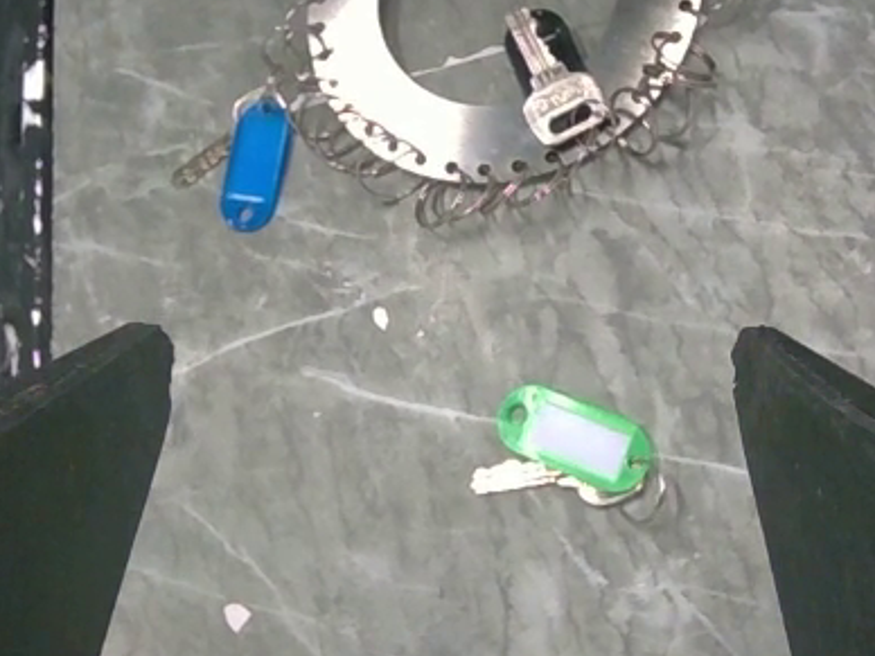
After swapping the positions of the blue plastic tag located at [262, 134] and the green-tagged key located at [560, 431] in an editor, which side of the blue plastic tag located at [262, 134] is the green-tagged key located at [560, 431] on, left or right?
Left
To tow the blue plastic tag located at [262, 134] toward the nearer side edge of the picture, do you pull it left?
Yes
